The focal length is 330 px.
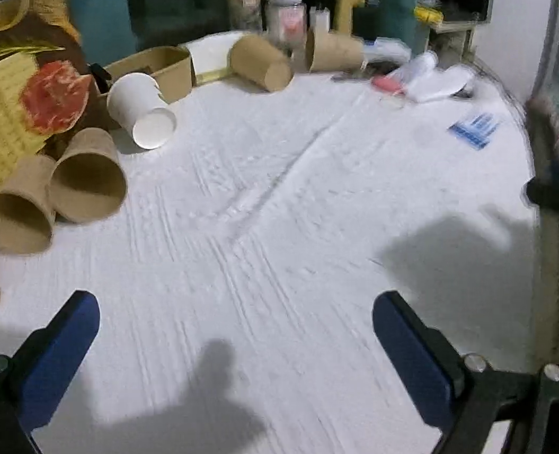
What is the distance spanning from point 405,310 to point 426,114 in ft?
1.252

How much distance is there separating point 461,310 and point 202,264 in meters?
0.203

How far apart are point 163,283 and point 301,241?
112 millimetres

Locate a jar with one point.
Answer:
(284, 15)

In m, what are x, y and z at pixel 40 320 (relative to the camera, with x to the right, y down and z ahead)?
(-0.183, 0.079, 0.197)

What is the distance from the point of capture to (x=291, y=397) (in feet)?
0.586

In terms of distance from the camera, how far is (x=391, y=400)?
0.174 metres

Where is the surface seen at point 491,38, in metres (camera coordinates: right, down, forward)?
(1.341, -1.073, 1.415)

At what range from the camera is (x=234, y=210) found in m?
0.282

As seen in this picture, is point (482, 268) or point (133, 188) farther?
point (133, 188)

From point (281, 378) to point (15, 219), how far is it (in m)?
0.286

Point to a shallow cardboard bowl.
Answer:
(153, 68)

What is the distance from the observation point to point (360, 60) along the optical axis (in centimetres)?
45.9

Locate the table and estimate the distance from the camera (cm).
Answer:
[238,261], 24.5 cm

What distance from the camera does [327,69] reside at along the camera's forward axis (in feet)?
1.538

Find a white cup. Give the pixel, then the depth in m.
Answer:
[143,110], 0.311 m

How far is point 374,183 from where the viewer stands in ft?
0.997

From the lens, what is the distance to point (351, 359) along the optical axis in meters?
0.194

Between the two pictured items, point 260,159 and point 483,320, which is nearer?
point 483,320

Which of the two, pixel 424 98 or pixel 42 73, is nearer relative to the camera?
pixel 42 73

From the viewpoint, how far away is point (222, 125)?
1.234ft
